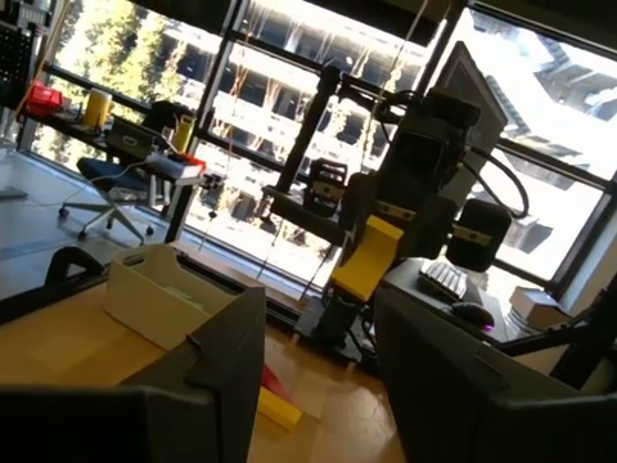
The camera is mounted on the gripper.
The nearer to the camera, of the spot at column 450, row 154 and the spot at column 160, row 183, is the spot at column 450, row 154.
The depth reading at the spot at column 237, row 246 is 353 cm.
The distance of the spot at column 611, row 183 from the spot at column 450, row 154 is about 358 cm.
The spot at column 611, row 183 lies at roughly 330 cm from the camera.
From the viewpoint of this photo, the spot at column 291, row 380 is 62 cm away.
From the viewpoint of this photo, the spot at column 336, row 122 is 323 cm away.
